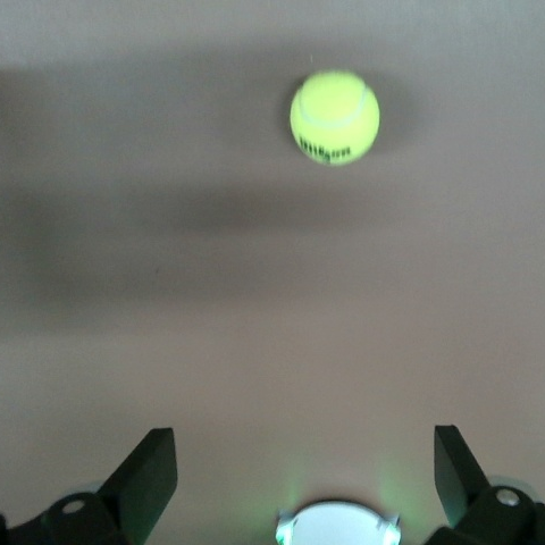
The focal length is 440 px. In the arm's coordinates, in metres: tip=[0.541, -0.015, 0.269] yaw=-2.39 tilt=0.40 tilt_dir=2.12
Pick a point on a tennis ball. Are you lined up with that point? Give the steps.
Tennis ball: pixel (335, 108)
Where the gripper would land: (344, 194)
Offset right in the image ~ -0.004 m
Offset up in the image ~ 0.083 m
Image right, in the arm's axes = (cos(yaw), sin(yaw)) = (cos(-2.39), sin(-2.39)) = (-0.731, -0.683)
Image up, in the arm's axes = (-sin(yaw), cos(yaw)) = (0.683, -0.731)
Move = offset right * image right + offset up * image up = -0.004 * (-0.731, -0.683) + 0.083 * (0.683, -0.731) = (0.060, -0.058) m
Goal = tip + move = (0.541, -0.015) + (0.060, -0.058) = (0.601, -0.073) m
Length of the move = sqrt(0.060**2 + (-0.058)**2) = 0.083 m
Lined up (within 0.02 m)? 0.083 >= 0.02, so no
